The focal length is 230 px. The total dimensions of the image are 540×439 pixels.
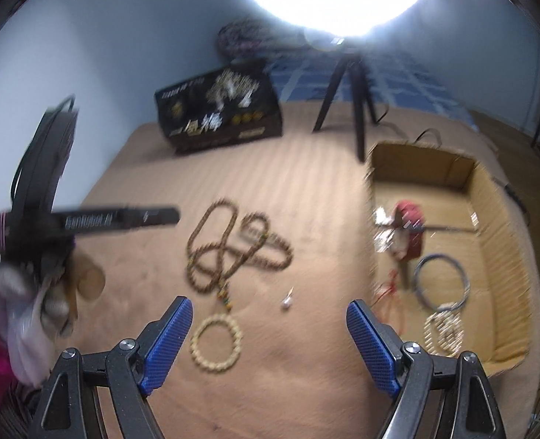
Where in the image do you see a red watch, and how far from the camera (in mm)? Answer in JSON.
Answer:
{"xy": [409, 216], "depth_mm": 181}

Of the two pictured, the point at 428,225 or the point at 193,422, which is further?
the point at 428,225

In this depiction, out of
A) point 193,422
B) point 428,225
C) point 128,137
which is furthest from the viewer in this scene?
point 128,137

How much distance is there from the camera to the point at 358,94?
0.929 ft

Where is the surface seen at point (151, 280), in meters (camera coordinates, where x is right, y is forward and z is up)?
(-0.161, 0.269, -0.080)

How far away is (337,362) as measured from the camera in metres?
0.171

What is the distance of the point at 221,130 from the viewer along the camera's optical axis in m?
0.398

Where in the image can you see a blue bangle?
(416, 279)

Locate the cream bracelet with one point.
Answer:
(195, 344)

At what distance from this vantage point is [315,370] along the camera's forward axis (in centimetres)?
17.1

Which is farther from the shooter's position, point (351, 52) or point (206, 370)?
point (351, 52)

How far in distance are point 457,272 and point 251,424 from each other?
10.53 inches

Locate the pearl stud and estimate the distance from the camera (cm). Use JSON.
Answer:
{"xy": [287, 305], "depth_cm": 21.4}

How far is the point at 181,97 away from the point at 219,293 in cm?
36.3

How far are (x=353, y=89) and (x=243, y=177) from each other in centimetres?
22.2

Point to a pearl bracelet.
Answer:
[444, 331]

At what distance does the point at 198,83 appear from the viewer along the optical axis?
0.351m

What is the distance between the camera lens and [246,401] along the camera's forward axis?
161mm

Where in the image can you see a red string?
(389, 290)

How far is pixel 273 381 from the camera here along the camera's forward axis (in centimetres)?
17.1

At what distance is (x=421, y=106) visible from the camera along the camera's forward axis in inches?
17.29

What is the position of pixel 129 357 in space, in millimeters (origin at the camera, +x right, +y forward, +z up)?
(-50, 58, -48)

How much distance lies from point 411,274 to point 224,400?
0.229 m
